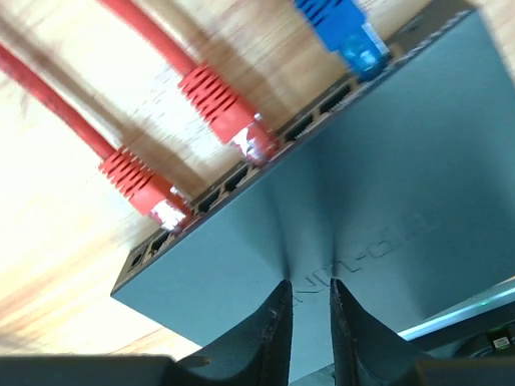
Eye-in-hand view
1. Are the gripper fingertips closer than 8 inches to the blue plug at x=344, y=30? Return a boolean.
true
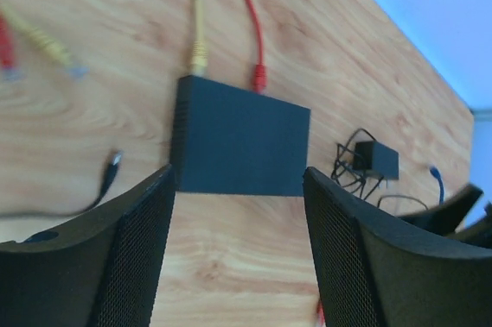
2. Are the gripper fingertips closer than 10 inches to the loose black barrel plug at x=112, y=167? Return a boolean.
true
